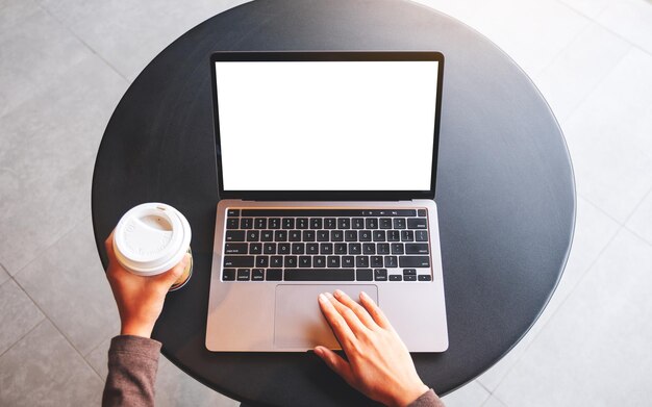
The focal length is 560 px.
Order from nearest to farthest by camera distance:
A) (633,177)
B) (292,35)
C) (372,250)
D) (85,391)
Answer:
(372,250) → (292,35) → (85,391) → (633,177)

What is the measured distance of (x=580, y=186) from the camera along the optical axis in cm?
185

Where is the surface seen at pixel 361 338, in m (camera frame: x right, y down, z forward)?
(0.06, 0.22, 0.92)

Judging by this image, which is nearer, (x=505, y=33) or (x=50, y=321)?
(x=50, y=321)

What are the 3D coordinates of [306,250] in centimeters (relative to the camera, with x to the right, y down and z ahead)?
(-3, 8, 101)

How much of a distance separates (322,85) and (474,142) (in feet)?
1.18

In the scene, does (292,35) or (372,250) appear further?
(292,35)

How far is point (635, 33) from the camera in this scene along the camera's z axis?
6.89ft

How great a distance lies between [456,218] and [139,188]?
612 millimetres

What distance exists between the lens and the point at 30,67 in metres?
2.02

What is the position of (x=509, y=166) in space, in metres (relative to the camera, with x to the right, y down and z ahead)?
(0.37, -0.07, 1.12)

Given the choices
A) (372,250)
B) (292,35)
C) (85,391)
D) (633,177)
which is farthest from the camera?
(633,177)

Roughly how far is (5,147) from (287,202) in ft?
4.36

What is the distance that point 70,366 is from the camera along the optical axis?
1.60 metres

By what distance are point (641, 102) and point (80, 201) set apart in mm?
1937

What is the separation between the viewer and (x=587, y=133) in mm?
1927

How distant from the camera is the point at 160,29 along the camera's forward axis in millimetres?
2086

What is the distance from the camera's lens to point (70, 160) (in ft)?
6.12

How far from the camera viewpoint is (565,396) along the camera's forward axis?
158 centimetres

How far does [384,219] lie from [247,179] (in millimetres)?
259

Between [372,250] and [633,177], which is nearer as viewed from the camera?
[372,250]

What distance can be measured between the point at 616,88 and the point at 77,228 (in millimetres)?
1894

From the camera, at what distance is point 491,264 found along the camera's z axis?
103 centimetres
